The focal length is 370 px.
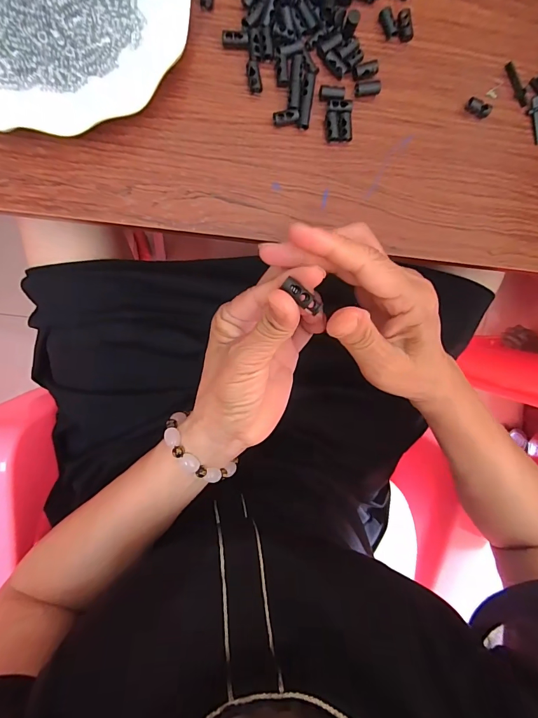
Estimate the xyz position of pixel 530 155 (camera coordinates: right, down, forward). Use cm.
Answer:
(22.0, -17.1, 31.0)

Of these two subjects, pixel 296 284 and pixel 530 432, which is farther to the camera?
pixel 530 432

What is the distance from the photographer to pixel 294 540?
0.259 metres

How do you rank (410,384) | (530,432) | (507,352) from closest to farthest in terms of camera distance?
(410,384)
(507,352)
(530,432)

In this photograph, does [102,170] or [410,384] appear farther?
[102,170]

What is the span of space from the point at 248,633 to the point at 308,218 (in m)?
0.278

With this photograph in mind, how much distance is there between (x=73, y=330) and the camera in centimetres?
34.9

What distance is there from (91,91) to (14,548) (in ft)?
1.180

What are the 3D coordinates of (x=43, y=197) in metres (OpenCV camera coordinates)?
(-0.159, -0.114, 0.260)

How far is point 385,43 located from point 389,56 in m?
0.011

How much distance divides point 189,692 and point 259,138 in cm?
34.8

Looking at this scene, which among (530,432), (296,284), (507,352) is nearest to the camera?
(296,284)

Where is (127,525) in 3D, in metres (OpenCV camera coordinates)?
(-0.101, 0.119, 0.265)

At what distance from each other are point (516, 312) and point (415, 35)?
2.833 ft

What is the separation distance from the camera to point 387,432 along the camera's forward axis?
452mm

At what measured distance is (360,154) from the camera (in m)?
0.289

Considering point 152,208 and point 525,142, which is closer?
point 152,208

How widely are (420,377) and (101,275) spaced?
0.961 feet

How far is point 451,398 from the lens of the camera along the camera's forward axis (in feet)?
0.855

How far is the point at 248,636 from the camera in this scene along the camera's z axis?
0.205m

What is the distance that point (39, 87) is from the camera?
0.793ft

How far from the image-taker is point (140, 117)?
26.0cm

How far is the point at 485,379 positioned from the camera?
67.7cm
